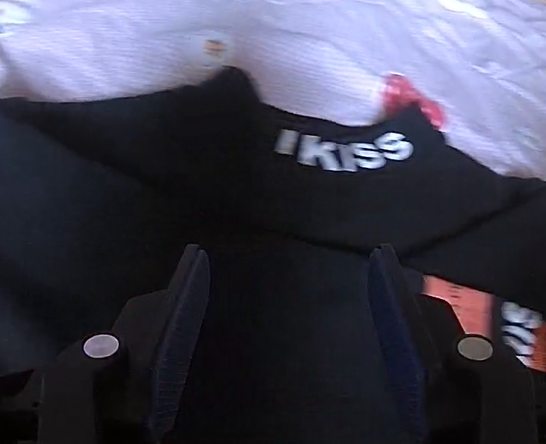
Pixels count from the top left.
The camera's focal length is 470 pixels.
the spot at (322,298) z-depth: 21.4 cm
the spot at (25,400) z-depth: 7.3 cm
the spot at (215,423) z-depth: 16.6 cm
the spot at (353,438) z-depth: 18.1 cm
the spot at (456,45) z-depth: 43.3 cm
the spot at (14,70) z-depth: 21.7 cm
